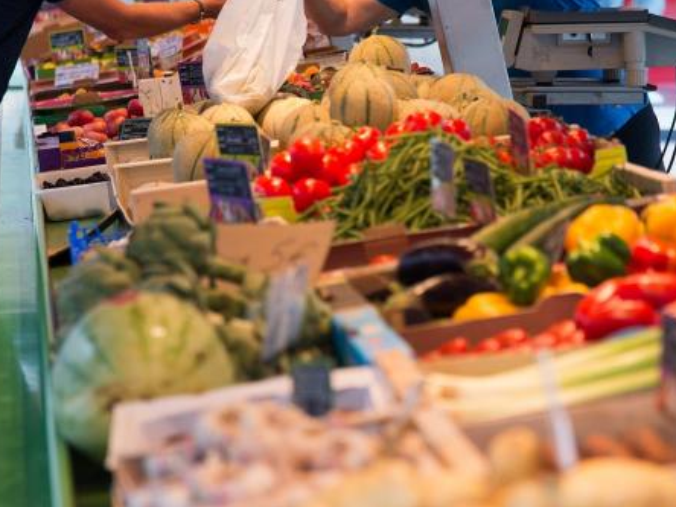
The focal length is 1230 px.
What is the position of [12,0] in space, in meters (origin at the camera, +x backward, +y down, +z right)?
(-3.62, -0.74, -0.95)

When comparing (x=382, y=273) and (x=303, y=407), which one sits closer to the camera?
(x=303, y=407)

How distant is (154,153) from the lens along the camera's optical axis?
3.37 metres

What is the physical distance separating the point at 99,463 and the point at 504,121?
190 cm

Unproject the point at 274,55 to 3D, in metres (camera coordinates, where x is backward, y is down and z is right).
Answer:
(-3.71, -0.60, -0.19)

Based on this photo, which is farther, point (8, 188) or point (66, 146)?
point (8, 188)

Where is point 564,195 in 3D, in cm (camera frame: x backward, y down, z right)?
(-255, -12, 47)

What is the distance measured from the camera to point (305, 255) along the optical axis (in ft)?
6.85

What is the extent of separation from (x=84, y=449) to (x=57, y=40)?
4.52 meters

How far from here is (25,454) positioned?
7.00 feet

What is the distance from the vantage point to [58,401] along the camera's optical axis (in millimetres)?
1646

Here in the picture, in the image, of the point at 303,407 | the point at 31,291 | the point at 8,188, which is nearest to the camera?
the point at 303,407

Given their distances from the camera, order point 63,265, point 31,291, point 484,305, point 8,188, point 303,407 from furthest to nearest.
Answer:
point 8,188 > point 31,291 > point 63,265 > point 484,305 > point 303,407

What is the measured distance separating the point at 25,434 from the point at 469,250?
2.83 feet

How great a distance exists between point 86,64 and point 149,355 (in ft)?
13.4

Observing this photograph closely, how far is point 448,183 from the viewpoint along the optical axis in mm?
2438

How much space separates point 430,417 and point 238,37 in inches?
98.0

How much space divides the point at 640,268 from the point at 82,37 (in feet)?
14.1

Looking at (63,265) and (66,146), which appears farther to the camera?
(66,146)

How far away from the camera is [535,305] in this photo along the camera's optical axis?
2.03 meters

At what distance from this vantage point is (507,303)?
205 centimetres

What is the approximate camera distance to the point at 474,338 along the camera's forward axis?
1.93 metres

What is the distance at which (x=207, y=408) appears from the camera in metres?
1.48
